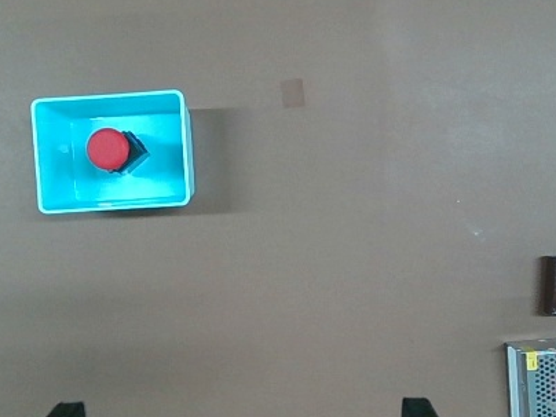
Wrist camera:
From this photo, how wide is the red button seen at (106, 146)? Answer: 3.8 centimetres.
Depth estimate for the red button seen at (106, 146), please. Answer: 48.2 centimetres.
